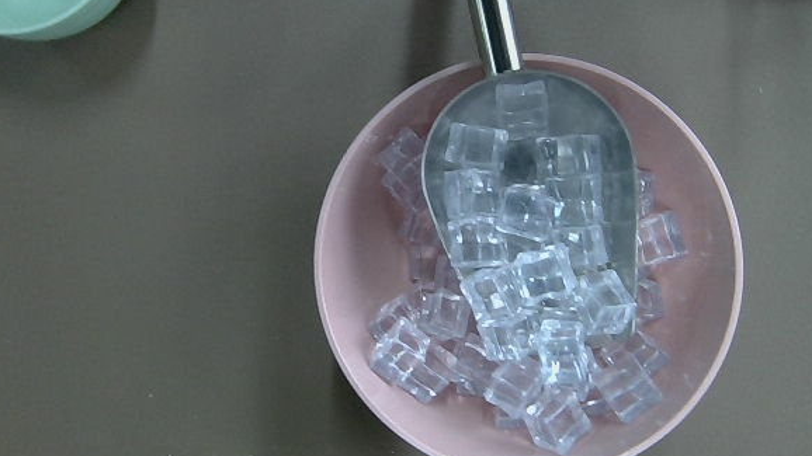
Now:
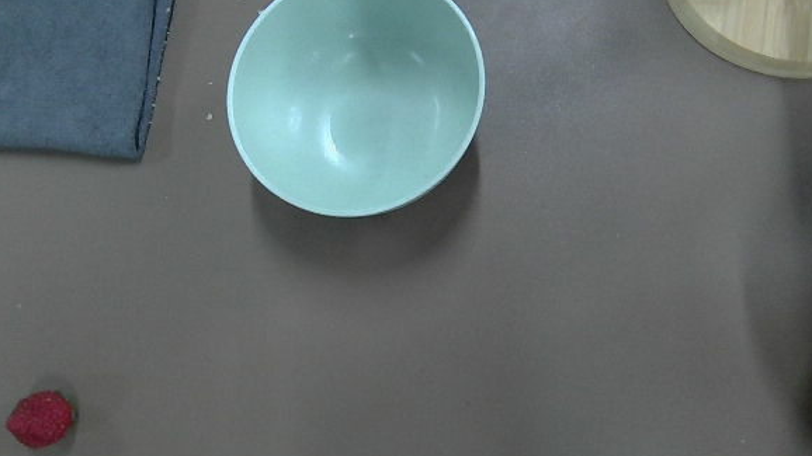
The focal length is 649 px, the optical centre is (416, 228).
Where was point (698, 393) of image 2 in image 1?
[300, 226]
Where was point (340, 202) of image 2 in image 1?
[8, 29]
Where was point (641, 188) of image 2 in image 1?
[286, 54]
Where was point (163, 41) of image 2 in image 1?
out of view
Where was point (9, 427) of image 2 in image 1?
out of view
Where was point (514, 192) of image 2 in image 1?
[182, 45]
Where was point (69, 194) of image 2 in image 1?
out of view
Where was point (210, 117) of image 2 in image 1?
out of view
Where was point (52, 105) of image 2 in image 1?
out of view
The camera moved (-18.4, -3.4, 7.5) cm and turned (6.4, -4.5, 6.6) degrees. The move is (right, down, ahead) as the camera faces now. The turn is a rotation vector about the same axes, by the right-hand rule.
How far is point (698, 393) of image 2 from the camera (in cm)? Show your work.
Match in image 1: (300, 226)
Lens distortion: small
Without the rotation = (300, 226) rotated by (-6.4, 4.5, -6.6) degrees = (356, 309)
Disparity in x = 356 - 698 = -342 px
Pixels from centre = 356 - 416 = -60 px
Depth = (focal length * move right - pixels from centre * move ahead) / disparity = (649 * (-18.4) - (-60) * 7.5) / (-342) = (-11941.6 - (-450)) / (-342) = -11491.6 / (-342) = 33.6 cm
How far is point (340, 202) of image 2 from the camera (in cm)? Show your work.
Match in image 1: (8, 29)
Lens distortion: small
Without the rotation = (8, 29) rotated by (-6.4, 4.5, -6.6) degrees = (70, 155)
Disparity in x = 70 - 340 = -270 px
Pixels from centre = 70 - 416 = -346 px
Depth = (focal length * move right - pixels from centre * move ahead) / disparity = (649 * (-18.4) - (-346) * 7.5) / (-270) = (-11941.6 - (-2595)) / (-270) = -9346.6 / (-270) = 34.6 cm
